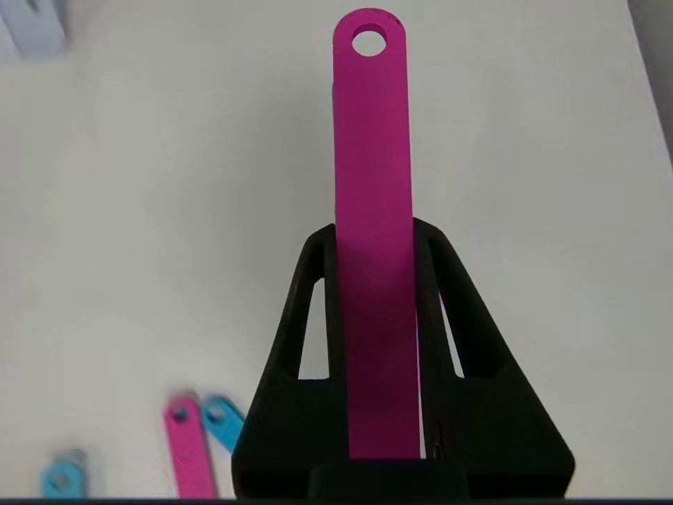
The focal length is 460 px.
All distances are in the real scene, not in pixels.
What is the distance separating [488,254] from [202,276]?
0.639 ft

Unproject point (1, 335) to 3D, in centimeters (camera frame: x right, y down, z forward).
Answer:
(-19.6, 4.9, 26.6)

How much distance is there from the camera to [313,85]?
12.49 inches

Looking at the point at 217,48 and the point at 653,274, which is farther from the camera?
the point at 653,274

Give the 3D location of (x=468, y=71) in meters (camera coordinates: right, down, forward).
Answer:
(0.098, -0.134, 0.339)

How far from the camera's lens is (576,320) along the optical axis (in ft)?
1.065

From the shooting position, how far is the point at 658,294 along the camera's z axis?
338 mm

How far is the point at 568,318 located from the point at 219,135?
0.897ft

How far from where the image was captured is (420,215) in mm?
317

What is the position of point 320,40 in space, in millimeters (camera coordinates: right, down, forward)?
(-12, -149, 323)

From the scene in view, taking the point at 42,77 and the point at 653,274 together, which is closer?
the point at 42,77

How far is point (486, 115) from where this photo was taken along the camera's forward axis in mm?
336

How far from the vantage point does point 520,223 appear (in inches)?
12.93

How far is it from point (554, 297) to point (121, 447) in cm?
30.0

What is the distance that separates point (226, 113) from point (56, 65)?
0.110 m

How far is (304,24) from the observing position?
323 mm

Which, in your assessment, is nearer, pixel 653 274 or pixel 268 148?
pixel 268 148

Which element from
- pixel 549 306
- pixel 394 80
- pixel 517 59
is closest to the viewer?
pixel 394 80

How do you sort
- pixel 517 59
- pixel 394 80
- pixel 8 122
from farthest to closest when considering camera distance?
pixel 517 59 → pixel 8 122 → pixel 394 80

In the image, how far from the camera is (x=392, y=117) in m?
0.122

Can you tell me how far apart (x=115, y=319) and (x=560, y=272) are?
30.2cm

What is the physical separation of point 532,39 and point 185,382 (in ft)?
1.155

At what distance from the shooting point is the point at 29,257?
27.4cm
